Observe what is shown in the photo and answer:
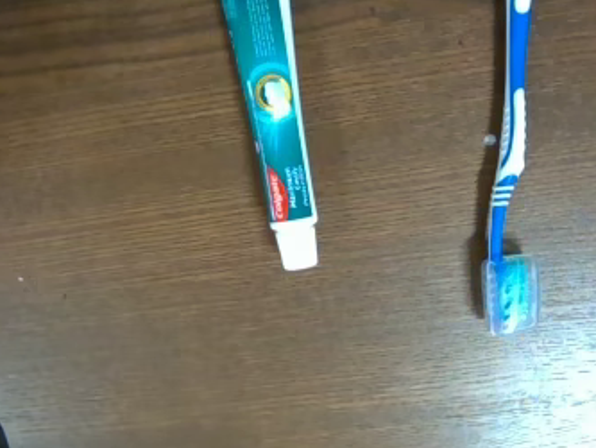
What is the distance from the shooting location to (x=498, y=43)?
10.24 inches

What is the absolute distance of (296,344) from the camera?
0.289 meters

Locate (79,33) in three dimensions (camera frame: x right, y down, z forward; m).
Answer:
(-0.099, -0.087, 0.265)

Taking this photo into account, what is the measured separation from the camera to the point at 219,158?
27.3cm

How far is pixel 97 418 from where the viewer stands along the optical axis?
299mm

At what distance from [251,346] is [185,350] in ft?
0.111

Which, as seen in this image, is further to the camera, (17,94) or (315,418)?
(315,418)

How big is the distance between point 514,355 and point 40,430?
0.815 feet

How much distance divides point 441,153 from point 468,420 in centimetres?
13.6

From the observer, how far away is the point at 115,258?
283 millimetres

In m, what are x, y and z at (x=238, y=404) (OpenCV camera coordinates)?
(-0.030, 0.093, 0.295)

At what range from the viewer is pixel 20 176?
0.910ft

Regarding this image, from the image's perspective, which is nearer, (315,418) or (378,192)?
(378,192)

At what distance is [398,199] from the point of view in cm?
27.4

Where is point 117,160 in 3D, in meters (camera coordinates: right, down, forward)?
(-0.086, -0.030, 0.274)

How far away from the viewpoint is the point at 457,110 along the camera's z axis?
266mm

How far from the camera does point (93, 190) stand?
10.92 inches

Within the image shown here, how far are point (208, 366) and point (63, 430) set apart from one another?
3.45 inches

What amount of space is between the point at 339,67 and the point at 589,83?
11.2cm

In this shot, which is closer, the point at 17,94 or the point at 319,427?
the point at 17,94

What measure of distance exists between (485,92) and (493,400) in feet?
0.496
